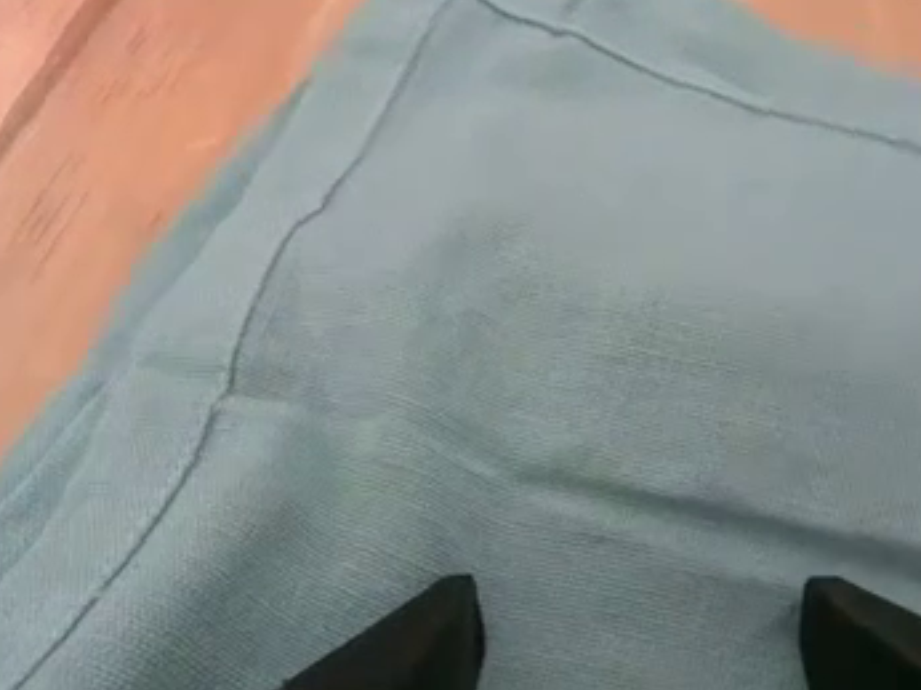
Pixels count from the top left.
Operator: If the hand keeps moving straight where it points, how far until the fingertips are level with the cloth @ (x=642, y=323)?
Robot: 3.6 cm.
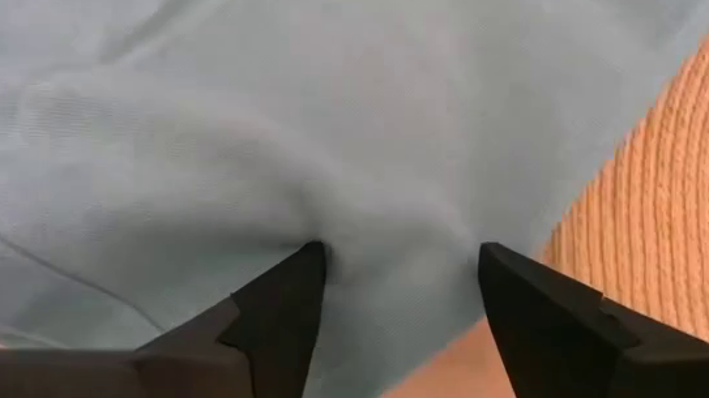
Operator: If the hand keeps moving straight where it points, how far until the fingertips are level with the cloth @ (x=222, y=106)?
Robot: 1.5 cm.
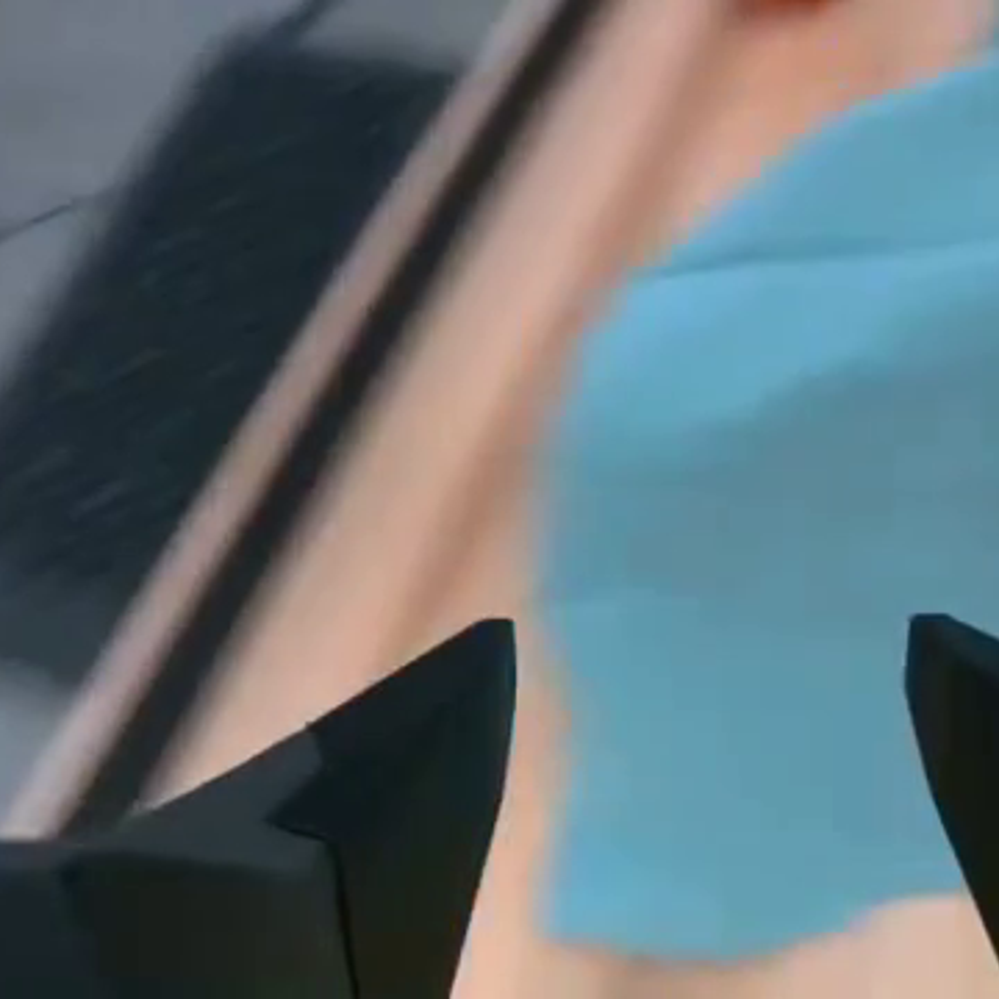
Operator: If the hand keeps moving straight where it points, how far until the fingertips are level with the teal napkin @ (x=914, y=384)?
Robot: 27.9 cm.
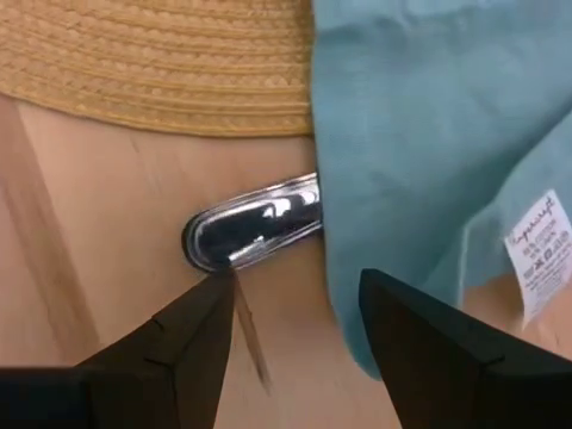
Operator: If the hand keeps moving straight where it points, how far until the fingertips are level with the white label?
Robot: 1.0 cm.
